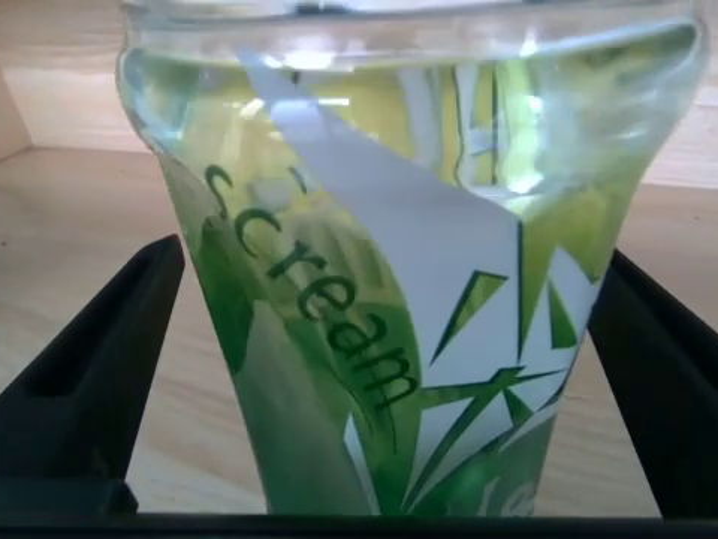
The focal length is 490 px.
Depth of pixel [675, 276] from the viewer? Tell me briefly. Close to 27.3 cm.
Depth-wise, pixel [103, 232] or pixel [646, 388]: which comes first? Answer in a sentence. I'd say pixel [646, 388].
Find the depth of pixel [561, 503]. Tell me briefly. Roughly 17.1 cm.
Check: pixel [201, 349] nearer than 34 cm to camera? Yep
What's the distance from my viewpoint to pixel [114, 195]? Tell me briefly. Somewhere near 39.2 cm.
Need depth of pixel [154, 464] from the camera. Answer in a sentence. I'd say 18.7 cm.
